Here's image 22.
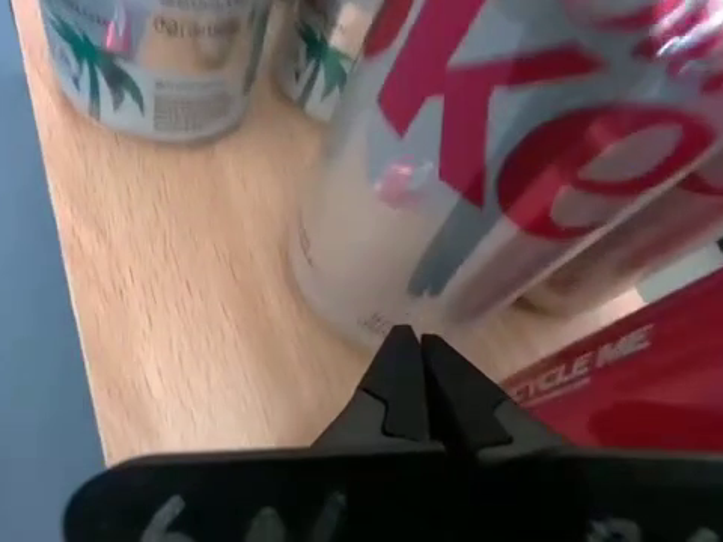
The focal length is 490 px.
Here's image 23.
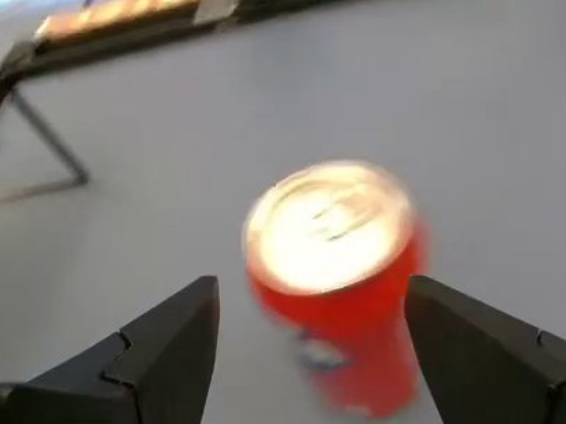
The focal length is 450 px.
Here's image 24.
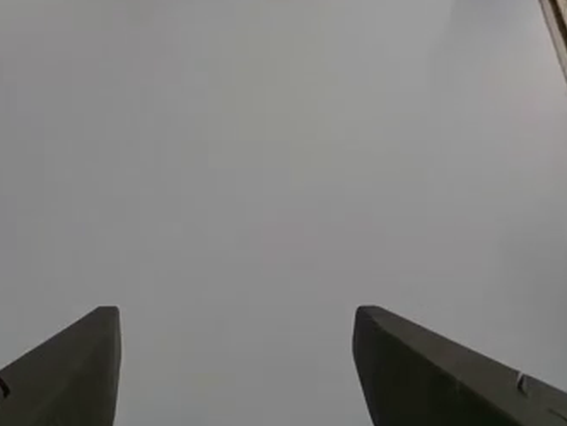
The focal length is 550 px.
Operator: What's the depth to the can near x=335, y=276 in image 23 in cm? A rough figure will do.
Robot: 14
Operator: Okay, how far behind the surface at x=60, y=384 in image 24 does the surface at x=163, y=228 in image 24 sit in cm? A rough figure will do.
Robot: 16
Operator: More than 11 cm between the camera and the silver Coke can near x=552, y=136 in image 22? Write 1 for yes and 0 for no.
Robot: 0
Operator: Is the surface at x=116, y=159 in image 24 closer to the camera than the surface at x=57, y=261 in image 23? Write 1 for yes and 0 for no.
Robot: 1
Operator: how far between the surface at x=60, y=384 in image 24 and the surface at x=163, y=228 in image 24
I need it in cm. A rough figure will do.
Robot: 16
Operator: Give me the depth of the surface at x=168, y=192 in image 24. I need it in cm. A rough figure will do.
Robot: 24
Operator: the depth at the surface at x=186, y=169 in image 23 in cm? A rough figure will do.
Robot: 41
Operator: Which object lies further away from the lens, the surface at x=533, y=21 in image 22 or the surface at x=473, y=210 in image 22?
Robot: surface at x=473, y=210 in image 22
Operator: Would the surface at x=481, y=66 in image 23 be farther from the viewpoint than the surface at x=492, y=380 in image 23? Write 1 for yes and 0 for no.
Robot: 1
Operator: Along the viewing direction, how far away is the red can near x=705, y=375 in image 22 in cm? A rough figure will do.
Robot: 8
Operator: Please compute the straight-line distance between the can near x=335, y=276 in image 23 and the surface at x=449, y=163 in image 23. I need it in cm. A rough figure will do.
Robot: 23
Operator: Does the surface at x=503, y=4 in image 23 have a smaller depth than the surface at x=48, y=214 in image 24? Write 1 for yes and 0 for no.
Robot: 0
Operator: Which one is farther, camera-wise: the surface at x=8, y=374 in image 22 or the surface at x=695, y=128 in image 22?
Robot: surface at x=8, y=374 in image 22
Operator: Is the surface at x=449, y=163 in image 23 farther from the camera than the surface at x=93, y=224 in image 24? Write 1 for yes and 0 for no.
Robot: 1
